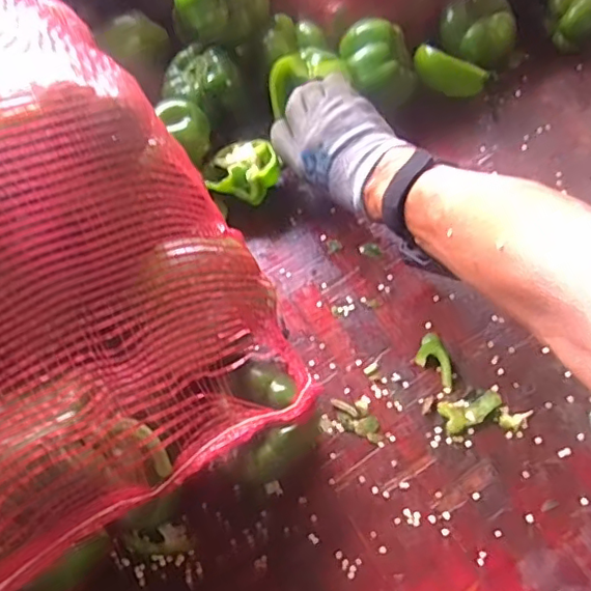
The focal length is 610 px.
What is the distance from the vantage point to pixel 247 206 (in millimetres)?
579

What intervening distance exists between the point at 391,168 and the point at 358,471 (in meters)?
0.227

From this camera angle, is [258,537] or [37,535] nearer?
[37,535]

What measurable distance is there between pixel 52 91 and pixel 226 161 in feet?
0.901

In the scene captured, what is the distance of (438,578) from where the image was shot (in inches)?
15.55

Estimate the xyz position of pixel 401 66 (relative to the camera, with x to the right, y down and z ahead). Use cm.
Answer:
(10.3, -22.1, 60.1)

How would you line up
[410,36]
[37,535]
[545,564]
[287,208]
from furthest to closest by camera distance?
1. [410,36]
2. [287,208]
3. [545,564]
4. [37,535]

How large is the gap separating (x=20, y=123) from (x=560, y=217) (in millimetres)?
278

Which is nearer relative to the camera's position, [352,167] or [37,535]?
[37,535]

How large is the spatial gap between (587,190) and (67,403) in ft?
1.646

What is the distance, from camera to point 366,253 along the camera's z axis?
0.549 meters

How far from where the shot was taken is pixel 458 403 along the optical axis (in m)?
0.458

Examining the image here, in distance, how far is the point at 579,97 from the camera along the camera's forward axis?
2.118ft

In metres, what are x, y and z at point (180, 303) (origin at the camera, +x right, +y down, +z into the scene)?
(-0.067, 0.005, 0.354)

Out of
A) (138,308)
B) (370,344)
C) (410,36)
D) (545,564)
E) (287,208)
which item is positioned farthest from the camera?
(410,36)

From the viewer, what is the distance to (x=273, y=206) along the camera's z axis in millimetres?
586

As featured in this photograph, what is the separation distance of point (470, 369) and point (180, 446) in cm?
25.3

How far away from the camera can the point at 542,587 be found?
0.389 m

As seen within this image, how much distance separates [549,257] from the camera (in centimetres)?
30.6

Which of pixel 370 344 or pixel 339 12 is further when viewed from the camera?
pixel 339 12

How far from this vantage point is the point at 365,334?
1.645 feet

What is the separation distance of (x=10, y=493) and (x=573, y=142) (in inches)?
22.86

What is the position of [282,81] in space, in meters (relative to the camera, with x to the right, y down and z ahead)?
(-0.013, -0.203, 0.586)
